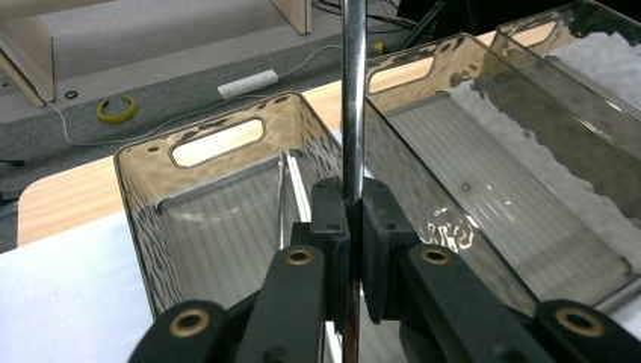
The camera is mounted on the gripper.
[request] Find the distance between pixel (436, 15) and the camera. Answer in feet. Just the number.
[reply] 4.2
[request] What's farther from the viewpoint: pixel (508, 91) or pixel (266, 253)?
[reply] pixel (508, 91)
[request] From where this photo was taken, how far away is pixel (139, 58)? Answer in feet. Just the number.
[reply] 5.1
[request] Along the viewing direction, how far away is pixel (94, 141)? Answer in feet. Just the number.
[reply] 4.0
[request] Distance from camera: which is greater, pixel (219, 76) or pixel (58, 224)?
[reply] pixel (219, 76)
